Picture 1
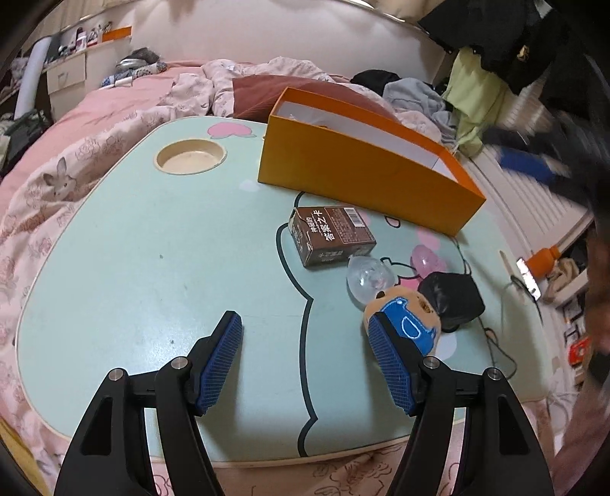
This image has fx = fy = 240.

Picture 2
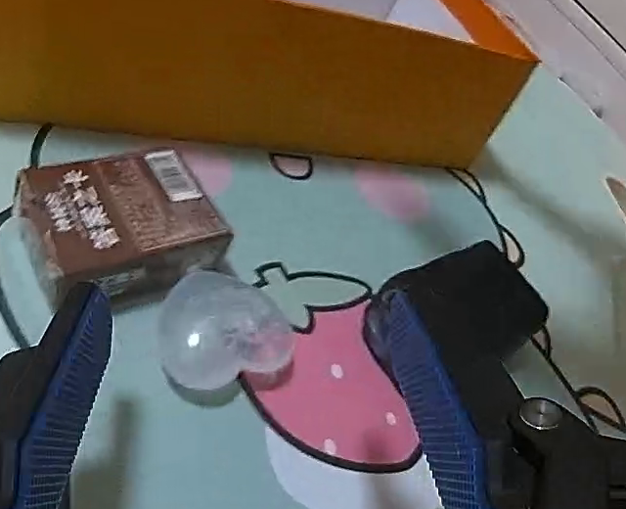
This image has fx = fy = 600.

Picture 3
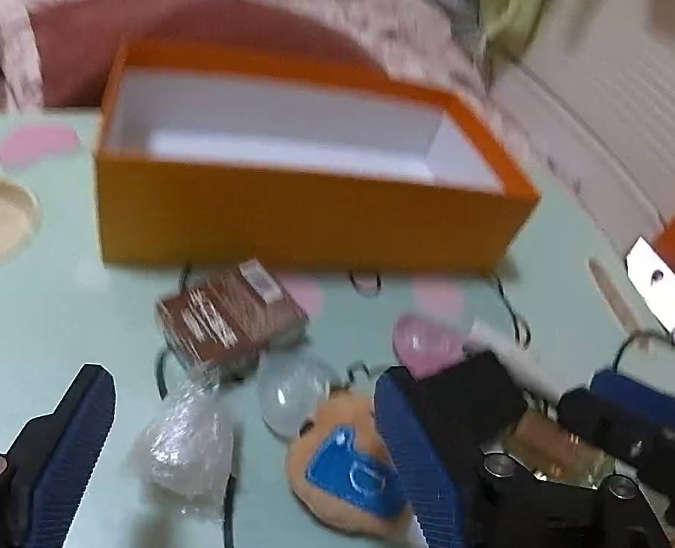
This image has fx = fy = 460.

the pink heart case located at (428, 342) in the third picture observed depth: 0.225 m
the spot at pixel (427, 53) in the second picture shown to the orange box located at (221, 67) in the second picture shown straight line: 0.080 m
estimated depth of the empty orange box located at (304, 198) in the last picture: 0.204 m
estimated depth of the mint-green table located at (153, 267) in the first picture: 0.130 m
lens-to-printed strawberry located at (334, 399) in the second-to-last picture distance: 0.178 m
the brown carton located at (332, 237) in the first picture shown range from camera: 0.158 m
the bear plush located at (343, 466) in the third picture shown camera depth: 0.149 m
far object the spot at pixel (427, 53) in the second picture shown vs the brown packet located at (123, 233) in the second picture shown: the spot at pixel (427, 53) in the second picture shown
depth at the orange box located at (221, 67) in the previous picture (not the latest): 0.201 m
